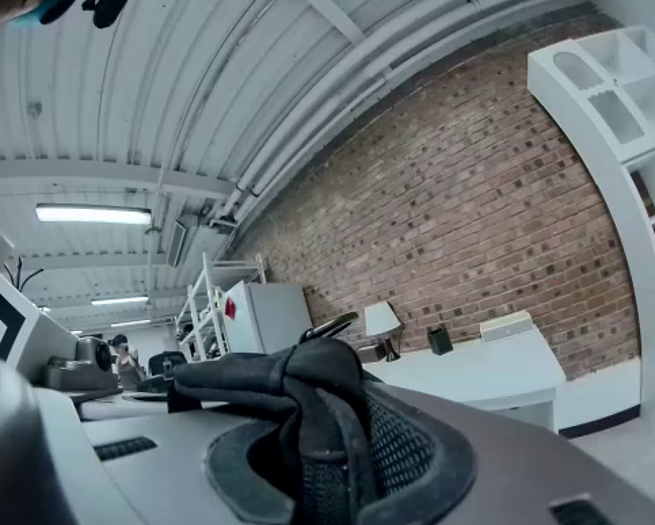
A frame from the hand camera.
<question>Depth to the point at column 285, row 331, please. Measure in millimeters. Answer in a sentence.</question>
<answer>Measured from the camera, the point at column 285, row 331 is 1488 mm away.</answer>
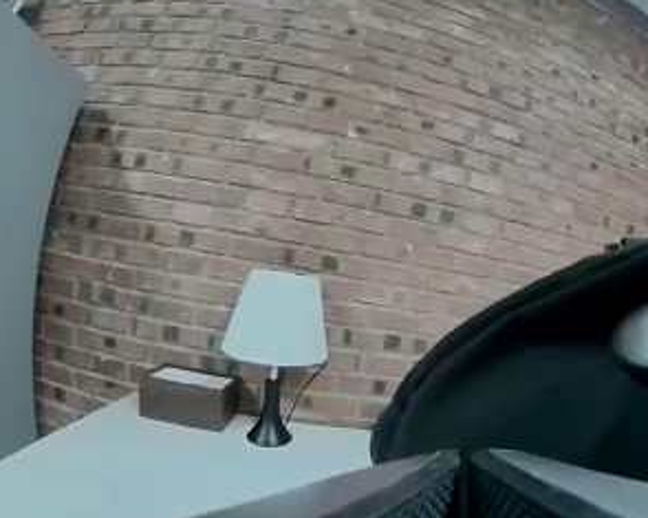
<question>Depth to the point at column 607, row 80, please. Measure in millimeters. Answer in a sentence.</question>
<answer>Measured from the camera, the point at column 607, row 80 is 833 mm away.</answer>
